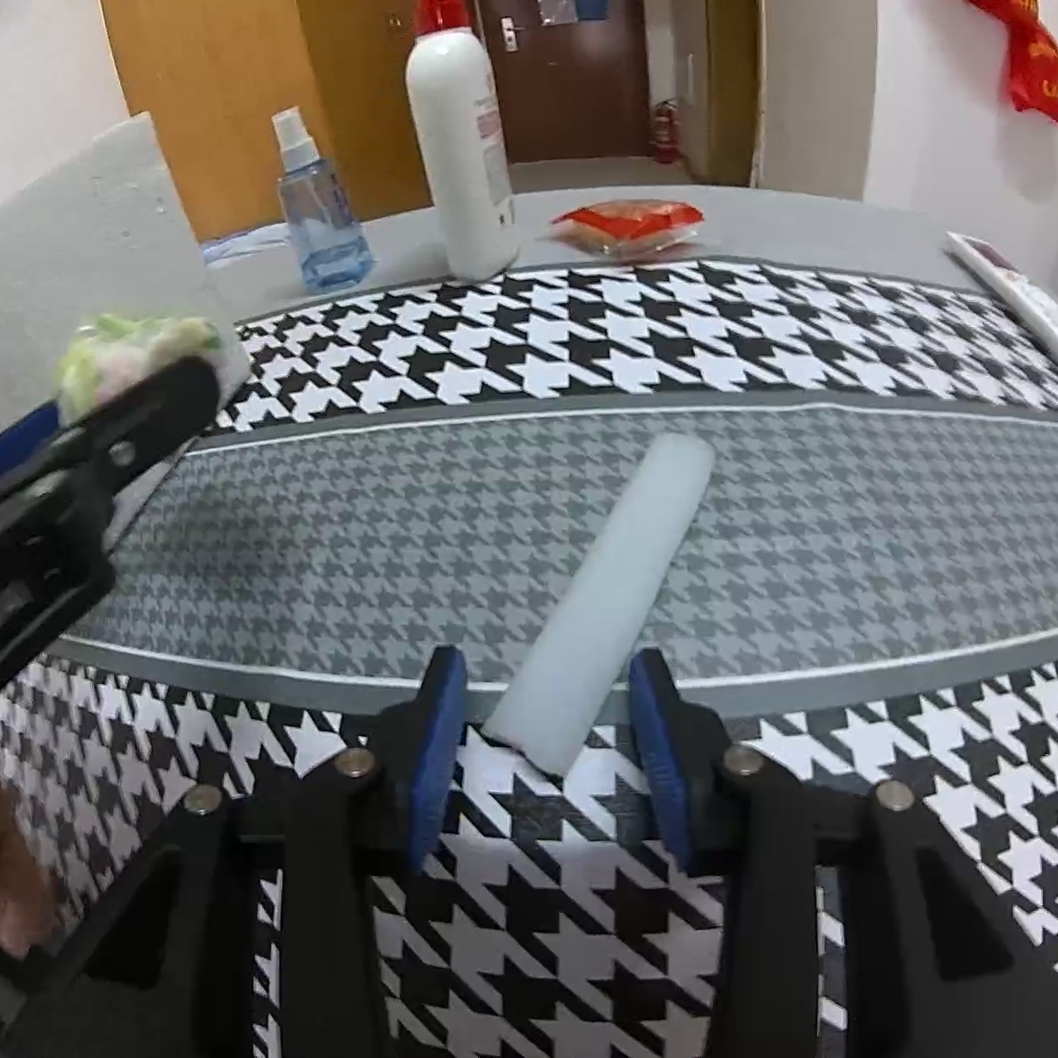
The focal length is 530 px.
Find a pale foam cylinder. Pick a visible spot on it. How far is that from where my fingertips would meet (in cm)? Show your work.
Where the fingertips would meet: pixel (550, 671), depth ≈ 12.9 cm
Pale foam cylinder: pixel (547, 711), depth ≈ 12.1 cm
Forward = object depth - fingertip depth = 12.1 - 12.9 = -0.8 cm
Right of the fingertips ≈ -0.1 cm
Down from the fingertips ≈ 0.8 cm
Straight-line distance = √(forward² + right² + down²) = √((-0.8)² + (-0.1)² + 0.8²) = 1.1 cm
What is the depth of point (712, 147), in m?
2.018
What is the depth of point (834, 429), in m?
0.173
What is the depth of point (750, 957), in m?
0.042
